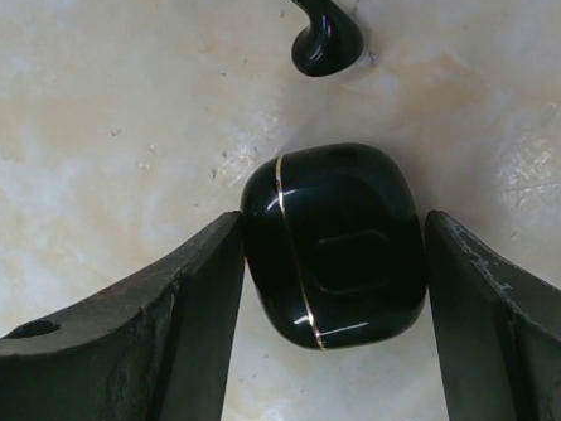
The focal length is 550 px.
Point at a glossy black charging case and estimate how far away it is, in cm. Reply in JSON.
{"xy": [328, 211], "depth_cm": 13.2}
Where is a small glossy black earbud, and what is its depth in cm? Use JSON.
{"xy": [328, 44], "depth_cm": 13.3}
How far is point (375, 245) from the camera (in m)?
0.133
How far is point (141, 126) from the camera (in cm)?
15.5
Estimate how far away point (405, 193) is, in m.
0.138
